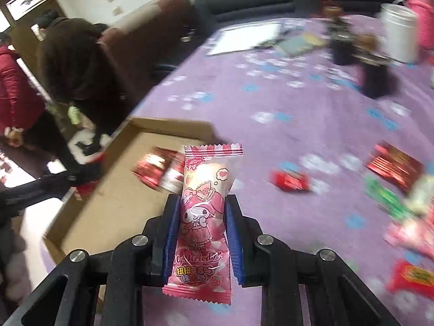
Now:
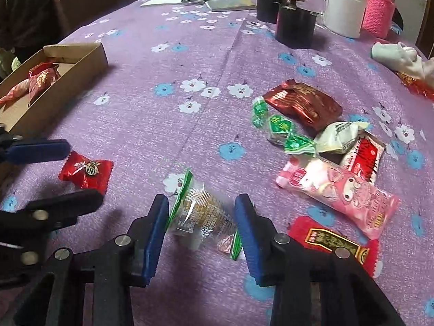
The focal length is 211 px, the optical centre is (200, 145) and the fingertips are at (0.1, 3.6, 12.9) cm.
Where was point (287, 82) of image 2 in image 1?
[383, 147]
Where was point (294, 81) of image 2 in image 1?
[386, 143]
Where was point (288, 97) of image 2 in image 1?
[388, 166]
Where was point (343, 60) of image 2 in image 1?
[414, 101]
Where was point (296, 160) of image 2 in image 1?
[399, 223]
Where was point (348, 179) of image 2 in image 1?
[428, 229]
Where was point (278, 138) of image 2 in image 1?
[387, 207]
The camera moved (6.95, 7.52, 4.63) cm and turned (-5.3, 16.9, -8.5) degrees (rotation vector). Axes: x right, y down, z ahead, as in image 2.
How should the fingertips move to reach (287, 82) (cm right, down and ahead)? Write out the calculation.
Match in image 1: (383, 147)
Lens distortion: too large to triangulate
Depth ~ 19.5 cm
Right of the camera ~ 8.9 cm
Down from the camera ~ -6.4 cm
From the fingertips = (right, down, depth) - fingertips = (8.9, -6.4, 19.5) - (0.1, 3.6, 12.9) = (8.8, -10.0, 6.6) cm
If I closed now, would that point be between the fingertips? no
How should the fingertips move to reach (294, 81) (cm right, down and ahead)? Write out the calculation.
Match in image 1: (386, 143)
Lens distortion: too large to triangulate
Depth ~ 19.5 cm
Right of the camera ~ 9.7 cm
Down from the camera ~ -6.6 cm
From the fingertips = (right, down, depth) - fingertips = (9.7, -6.6, 19.5) - (0.1, 3.6, 12.9) = (9.6, -10.2, 6.6) cm
If I closed now, would that point be between the fingertips? no
